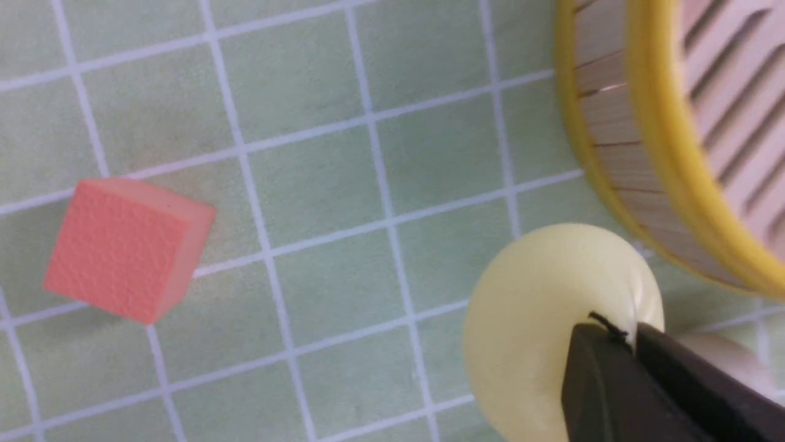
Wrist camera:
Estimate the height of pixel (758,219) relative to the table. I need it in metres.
roughly 0.021 m
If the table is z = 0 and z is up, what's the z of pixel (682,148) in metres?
roughly 0.061 m
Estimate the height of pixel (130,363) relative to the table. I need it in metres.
roughly 0.000 m
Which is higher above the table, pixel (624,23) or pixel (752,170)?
pixel (624,23)
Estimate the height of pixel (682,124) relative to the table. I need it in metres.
roughly 0.063 m
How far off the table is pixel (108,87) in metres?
roughly 0.000 m
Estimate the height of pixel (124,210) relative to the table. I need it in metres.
roughly 0.036 m
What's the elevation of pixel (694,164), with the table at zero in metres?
roughly 0.062 m
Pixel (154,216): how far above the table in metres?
roughly 0.036 m
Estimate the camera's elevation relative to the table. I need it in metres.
roughly 0.207 m
